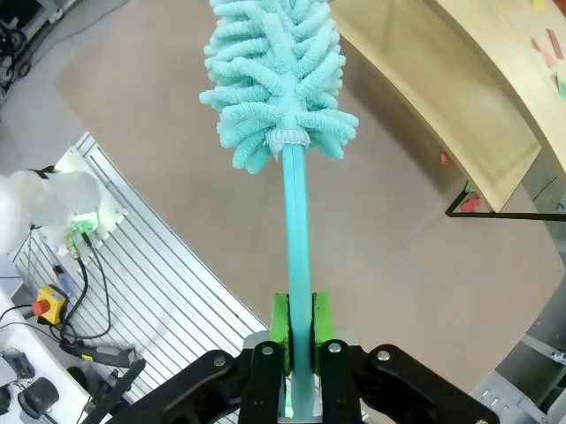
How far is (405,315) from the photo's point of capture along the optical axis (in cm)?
57.2

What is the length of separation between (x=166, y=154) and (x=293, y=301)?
501 millimetres

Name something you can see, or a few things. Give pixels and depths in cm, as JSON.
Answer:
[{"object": "handle", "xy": [297, 256], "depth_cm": 12.5}]

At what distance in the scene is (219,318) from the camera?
710 mm

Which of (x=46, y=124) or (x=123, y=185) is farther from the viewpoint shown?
(x=46, y=124)

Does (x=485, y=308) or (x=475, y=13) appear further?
(x=485, y=308)

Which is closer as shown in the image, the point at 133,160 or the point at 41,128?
the point at 133,160

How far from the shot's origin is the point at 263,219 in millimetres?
559

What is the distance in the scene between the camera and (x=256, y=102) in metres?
0.119

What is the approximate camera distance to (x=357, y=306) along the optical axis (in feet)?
1.869

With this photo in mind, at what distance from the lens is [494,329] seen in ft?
1.894

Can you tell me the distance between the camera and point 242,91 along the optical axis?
0.122m

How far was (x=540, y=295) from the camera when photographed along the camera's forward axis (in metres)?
0.577

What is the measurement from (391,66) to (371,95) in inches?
6.47

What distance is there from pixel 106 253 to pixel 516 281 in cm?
96.7

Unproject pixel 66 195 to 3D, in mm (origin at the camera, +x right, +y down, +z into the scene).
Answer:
(-452, -51, 565)

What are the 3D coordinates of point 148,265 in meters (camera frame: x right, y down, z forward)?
(-0.313, 0.107, 0.700)

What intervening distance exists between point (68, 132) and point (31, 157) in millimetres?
311
